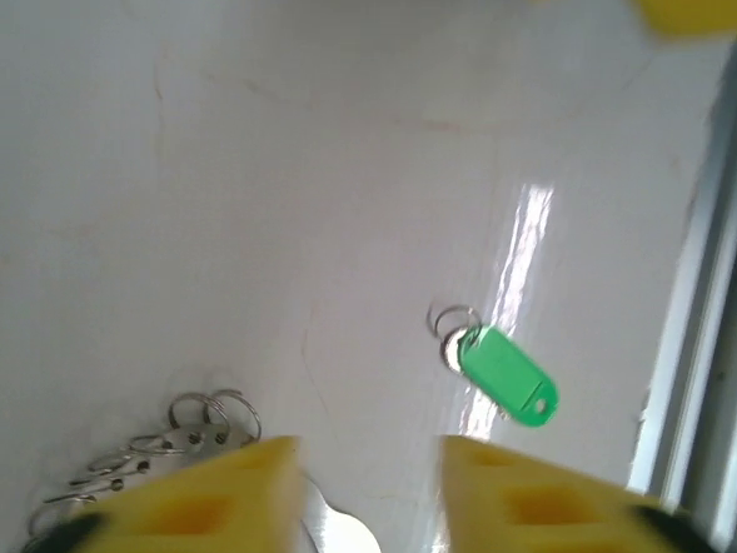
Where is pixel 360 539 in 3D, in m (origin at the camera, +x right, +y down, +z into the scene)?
(-0.003, 0.098, 0.182)

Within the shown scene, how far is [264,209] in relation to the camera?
185 mm

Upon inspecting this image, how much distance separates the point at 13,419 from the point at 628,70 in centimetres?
27.9

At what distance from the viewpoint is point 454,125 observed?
200 millimetres

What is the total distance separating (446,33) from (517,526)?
0.634ft

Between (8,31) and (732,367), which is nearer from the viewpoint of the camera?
(8,31)

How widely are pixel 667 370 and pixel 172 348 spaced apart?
203 mm

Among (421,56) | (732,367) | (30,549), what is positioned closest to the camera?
(30,549)

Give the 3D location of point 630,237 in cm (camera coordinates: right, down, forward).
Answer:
(11.2, -1.7, 21.1)

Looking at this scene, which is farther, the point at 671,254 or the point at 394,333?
the point at 671,254

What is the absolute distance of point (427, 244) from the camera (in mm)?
195

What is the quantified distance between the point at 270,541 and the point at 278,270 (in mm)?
126

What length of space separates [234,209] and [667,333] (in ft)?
0.617

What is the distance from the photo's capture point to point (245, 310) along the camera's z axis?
0.181m

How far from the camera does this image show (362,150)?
0.193 m

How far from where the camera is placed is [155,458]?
172 millimetres

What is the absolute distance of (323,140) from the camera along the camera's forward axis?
0.190 meters

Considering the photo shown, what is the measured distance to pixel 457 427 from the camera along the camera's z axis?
0.192 m

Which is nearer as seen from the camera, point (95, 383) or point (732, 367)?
point (95, 383)

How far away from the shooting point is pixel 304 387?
0.183m

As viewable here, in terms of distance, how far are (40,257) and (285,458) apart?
0.141 m

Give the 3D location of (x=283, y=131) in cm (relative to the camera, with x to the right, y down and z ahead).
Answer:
(-3.3, -5.5, 18.8)

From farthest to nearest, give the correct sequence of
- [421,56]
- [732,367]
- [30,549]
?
[732,367] > [421,56] > [30,549]
